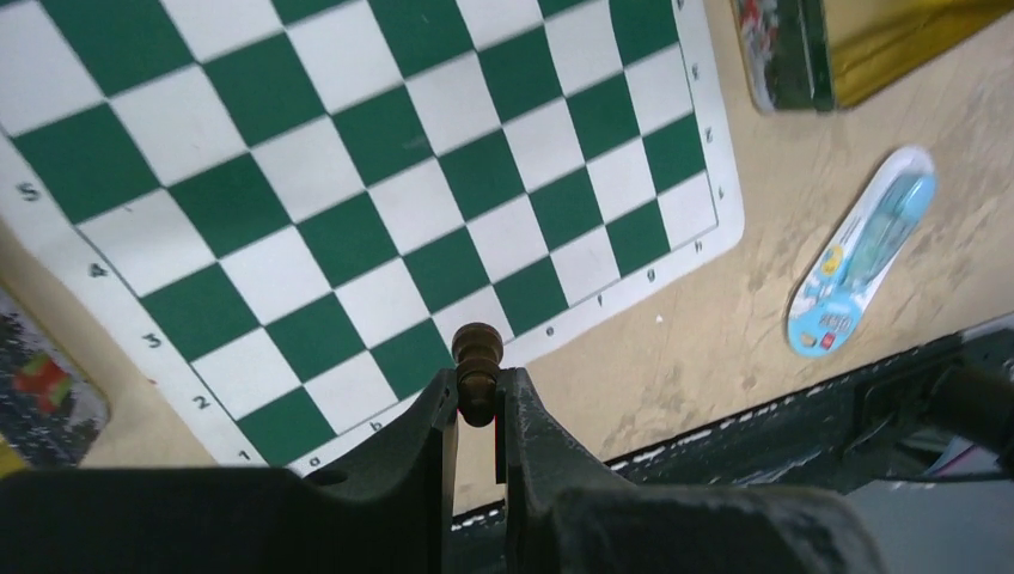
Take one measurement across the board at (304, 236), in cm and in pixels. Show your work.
Physical size: about 37.0 cm
Opposite edges: (17, 236), (740, 236)
Size in pixels = 740 - 17 = 723 px
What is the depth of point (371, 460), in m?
0.081
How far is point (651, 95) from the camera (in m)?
0.281
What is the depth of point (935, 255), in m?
0.415
